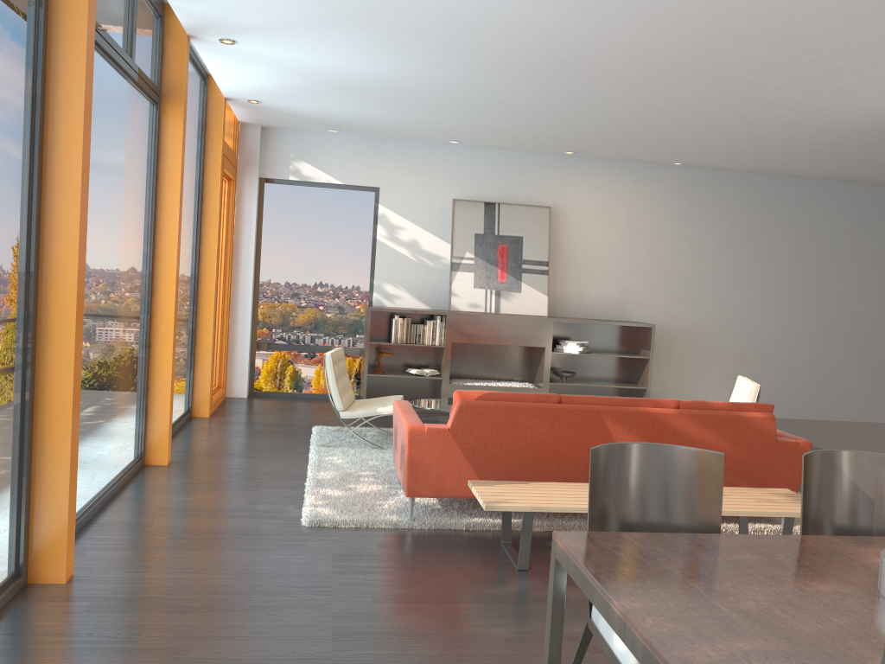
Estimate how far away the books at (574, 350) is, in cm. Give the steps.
Edges: (554, 349), (589, 350)
Real span ≈ 41.9 cm
Apparent span = √((589 - 554)² + (350 - 349)²) = 35 px
Focal length ≈ 770 px
Depth = focal length · real span / apparent span = 770 · 41.9 / 35 = 921.8 cm
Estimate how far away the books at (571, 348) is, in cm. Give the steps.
Edges: (556, 347), (589, 350)
Real span ≈ 39.8 cm
Apparent span = √((589 - 556)² + (350 - 347)²) = 33 px
Depth = focal length · real span / apparent span = 770 · 39.8 / 33 = 928.7 cm
